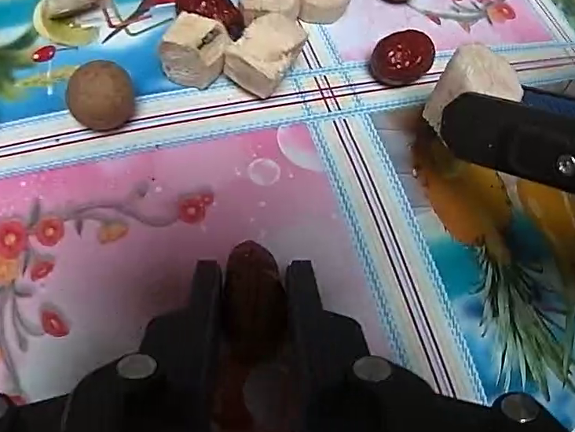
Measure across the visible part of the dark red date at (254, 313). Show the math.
Physical size: about 3.2 cm
Endpoints: (254, 242), (254, 364)
Size in the image = 364 - 242 = 122 px
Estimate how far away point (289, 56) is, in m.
0.146
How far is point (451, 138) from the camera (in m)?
0.123
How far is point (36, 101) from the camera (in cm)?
15.6
